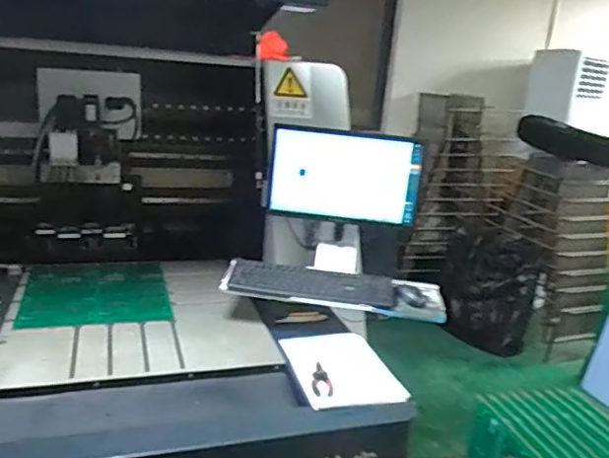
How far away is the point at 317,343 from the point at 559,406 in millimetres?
574

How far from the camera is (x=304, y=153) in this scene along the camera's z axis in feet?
5.385

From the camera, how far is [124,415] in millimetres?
1170

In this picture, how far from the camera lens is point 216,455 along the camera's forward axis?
1095 millimetres

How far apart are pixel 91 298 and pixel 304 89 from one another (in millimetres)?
983

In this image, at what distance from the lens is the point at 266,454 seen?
1.128 metres

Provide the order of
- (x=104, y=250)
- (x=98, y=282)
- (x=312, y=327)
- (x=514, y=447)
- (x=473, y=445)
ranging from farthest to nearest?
(x=104, y=250)
(x=98, y=282)
(x=312, y=327)
(x=473, y=445)
(x=514, y=447)

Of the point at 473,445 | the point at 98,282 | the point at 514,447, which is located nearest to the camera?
the point at 514,447

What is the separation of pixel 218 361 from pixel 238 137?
115.2 centimetres

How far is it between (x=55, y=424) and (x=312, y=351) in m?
0.605

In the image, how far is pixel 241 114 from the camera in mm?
2261

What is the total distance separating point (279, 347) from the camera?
1472mm

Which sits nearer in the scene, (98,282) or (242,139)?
(98,282)

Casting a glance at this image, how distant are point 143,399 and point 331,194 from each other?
81.6cm

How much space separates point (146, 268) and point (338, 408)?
107.5cm

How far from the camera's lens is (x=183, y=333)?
1494mm

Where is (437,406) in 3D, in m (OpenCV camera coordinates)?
(0.594, 0.792, 2.558)

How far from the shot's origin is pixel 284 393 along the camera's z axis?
4.205ft

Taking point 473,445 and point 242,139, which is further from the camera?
point 242,139

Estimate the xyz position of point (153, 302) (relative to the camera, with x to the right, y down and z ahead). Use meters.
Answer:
(-0.470, 0.228, 1.776)

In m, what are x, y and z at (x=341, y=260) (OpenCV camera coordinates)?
(0.115, 0.096, 1.773)

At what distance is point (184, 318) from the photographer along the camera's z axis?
1.593 m

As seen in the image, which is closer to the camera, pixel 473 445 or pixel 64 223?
pixel 473 445
